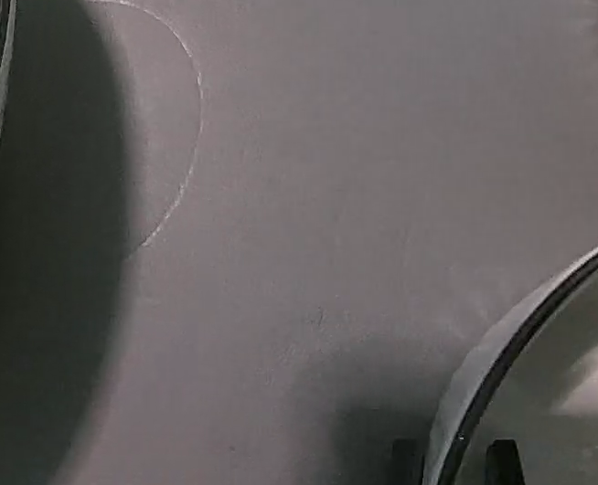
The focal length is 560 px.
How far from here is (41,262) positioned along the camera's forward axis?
5.64 inches

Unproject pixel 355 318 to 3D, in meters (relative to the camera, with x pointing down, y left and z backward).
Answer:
(0.019, -0.014, -0.141)

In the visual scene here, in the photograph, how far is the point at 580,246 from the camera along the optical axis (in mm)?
144

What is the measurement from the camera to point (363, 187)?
0.145 metres

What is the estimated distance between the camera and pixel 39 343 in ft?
0.462

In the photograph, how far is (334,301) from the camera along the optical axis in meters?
0.142

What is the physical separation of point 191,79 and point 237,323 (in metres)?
0.067

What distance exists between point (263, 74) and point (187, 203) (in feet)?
0.130

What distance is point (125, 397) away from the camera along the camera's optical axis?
139 mm

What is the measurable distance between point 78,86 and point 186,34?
0.034 m

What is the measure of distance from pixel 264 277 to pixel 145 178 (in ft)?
0.137

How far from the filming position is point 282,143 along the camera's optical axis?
0.147 m

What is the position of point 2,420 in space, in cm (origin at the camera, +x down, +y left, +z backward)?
(4.5, 8.7, -13.8)

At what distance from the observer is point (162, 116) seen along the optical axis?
0.485 ft

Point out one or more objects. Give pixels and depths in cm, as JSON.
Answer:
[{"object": "grey table", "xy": [289, 107], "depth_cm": 14.8}]
